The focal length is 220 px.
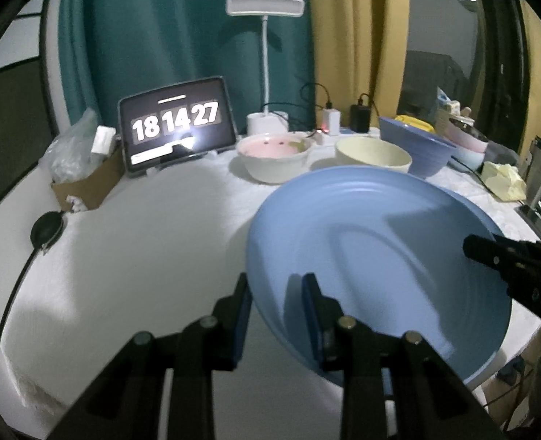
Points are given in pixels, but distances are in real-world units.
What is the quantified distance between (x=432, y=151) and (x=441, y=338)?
299 mm

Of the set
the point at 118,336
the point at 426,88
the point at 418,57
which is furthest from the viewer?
the point at 426,88

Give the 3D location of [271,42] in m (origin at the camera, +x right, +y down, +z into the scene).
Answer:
(0.000, -0.423, 0.407)

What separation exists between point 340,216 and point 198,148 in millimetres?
362

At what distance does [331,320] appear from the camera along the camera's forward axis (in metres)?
0.079

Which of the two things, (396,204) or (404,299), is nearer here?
(404,299)

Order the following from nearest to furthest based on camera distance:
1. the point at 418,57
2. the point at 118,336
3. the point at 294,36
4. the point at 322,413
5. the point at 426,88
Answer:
the point at 322,413
the point at 118,336
the point at 294,36
the point at 418,57
the point at 426,88

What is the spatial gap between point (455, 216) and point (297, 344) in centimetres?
17.9

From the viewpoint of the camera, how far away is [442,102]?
42.8 cm

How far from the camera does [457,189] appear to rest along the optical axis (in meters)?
0.321

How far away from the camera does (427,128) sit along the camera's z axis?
0.441 meters

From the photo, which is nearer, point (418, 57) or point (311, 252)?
point (311, 252)

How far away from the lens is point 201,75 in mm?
446

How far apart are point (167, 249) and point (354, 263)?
0.207 meters

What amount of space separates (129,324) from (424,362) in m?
0.226

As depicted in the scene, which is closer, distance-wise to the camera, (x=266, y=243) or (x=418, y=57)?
(x=266, y=243)

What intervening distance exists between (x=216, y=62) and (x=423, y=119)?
0.895 meters

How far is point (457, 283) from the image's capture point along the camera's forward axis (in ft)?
0.400

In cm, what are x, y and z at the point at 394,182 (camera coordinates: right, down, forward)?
(11.9, -3.6, 18.9)

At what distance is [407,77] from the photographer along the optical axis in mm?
641

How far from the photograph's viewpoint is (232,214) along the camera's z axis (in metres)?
0.292

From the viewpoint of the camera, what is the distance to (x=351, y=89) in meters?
0.450

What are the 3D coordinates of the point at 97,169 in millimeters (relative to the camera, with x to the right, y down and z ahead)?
(-314, -93, 308)
